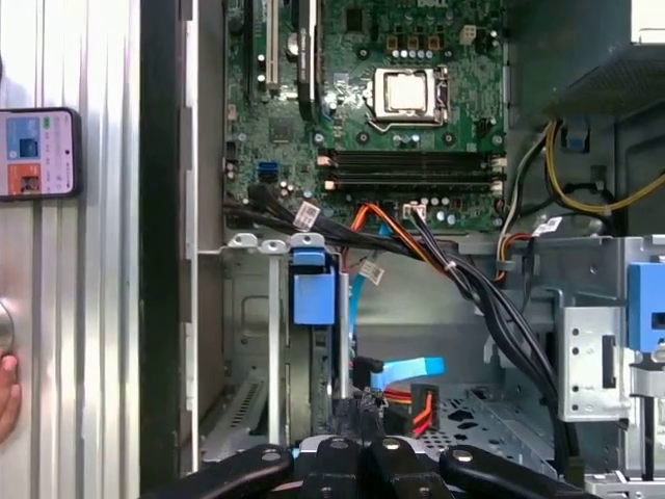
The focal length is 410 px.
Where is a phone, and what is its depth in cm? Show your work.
Pixel: (40, 139)
Edges: (41, 108), (41, 198)
Size in the image = 198 - 108 = 90 px
True size ~ 7.8 cm
Distance = focal length * true size / size in the image = 410 * 7.8 / 90 = 35.5 cm
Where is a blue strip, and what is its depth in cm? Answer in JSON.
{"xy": [423, 366], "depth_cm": 19.3}
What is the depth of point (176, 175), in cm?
19.9
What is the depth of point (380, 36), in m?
0.359
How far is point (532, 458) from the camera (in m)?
0.247
